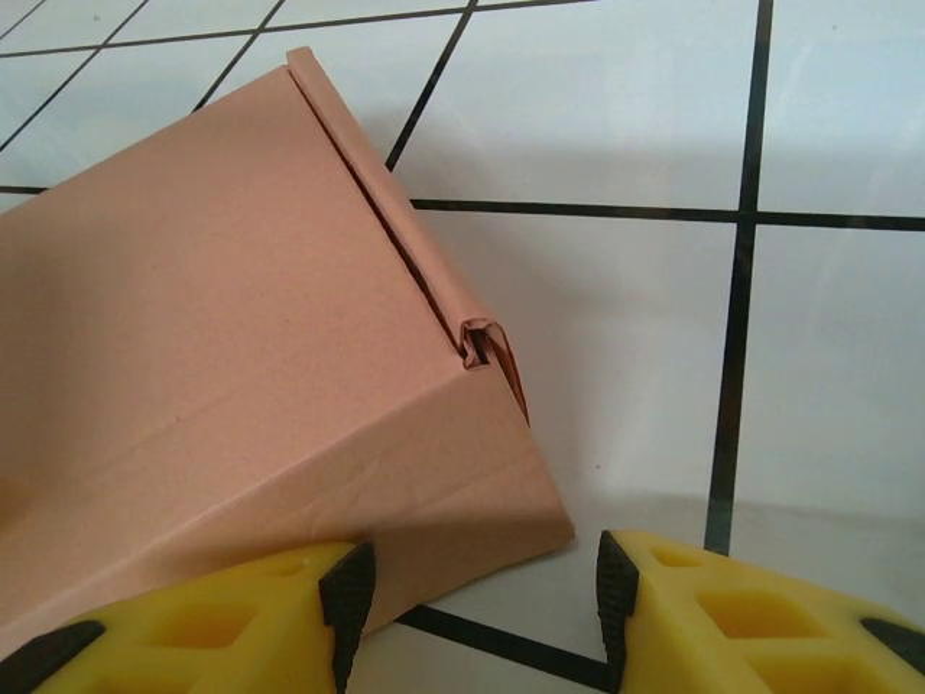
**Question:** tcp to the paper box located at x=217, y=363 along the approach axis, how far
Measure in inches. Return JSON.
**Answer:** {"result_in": 0.5}

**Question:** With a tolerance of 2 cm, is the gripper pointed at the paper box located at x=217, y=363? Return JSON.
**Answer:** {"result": false}

